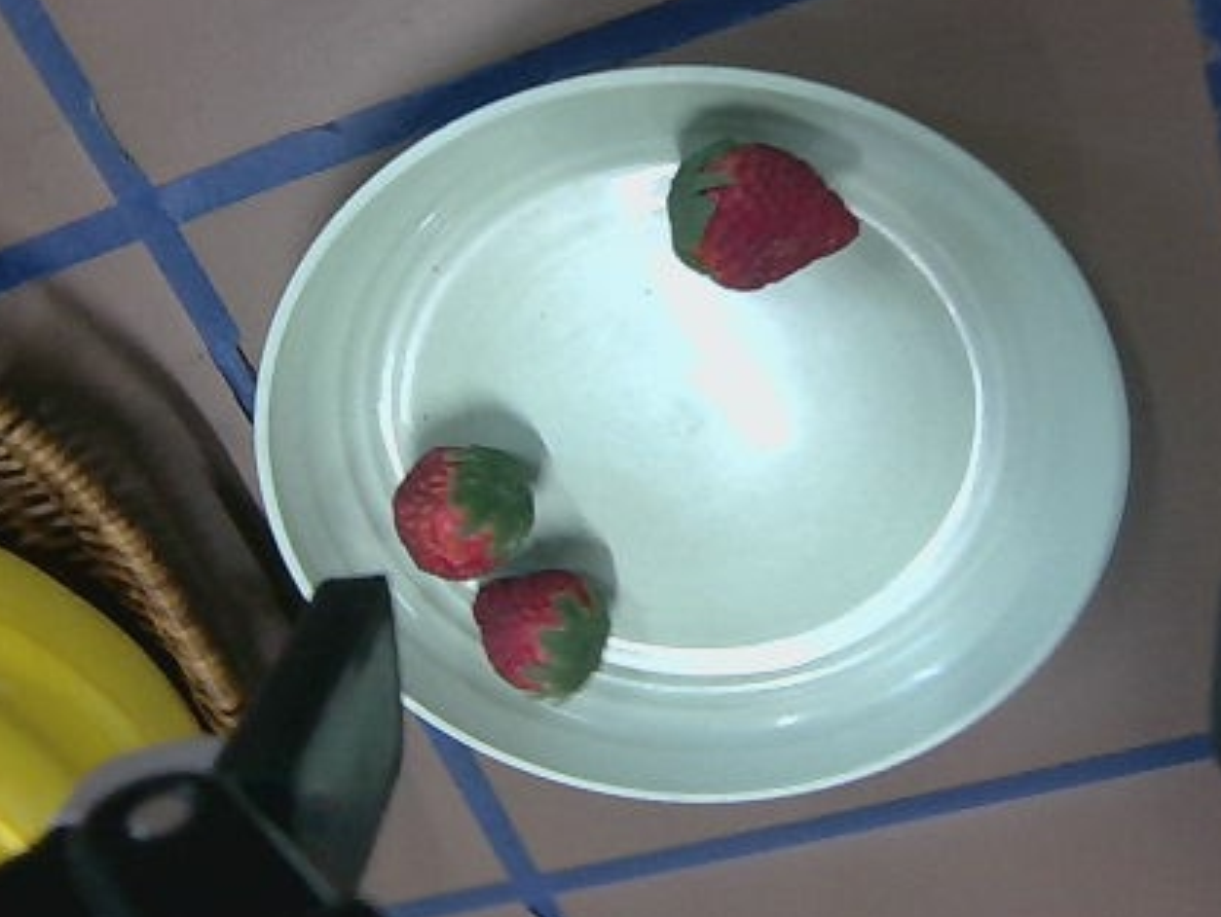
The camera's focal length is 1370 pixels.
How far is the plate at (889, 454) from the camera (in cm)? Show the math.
Real size ≈ 19.6 cm
Edges: (255, 433), (1128, 433)
Apparent size = 1128 - 255 = 873 px
Distance = focal length · real size / apparent size = 1370 · 19.6 / 873 = 30.8 cm
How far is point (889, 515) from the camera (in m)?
0.332
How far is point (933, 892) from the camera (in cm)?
40.3
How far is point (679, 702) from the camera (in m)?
0.357
